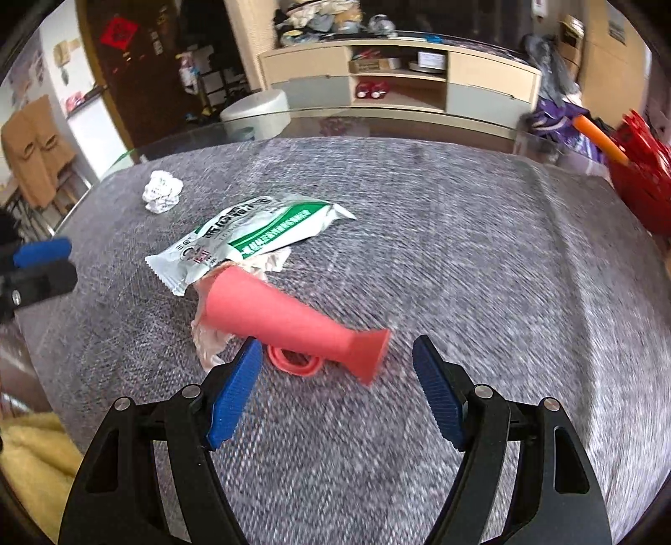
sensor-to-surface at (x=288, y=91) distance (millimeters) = 1163
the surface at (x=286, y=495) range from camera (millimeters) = 88
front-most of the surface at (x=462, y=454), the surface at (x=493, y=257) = surface at (x=462, y=454)
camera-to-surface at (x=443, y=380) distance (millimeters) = 78
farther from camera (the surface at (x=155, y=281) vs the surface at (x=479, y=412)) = surface at (x=155, y=281)
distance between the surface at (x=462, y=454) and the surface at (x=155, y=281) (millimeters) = 239
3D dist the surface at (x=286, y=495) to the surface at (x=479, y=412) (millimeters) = 96
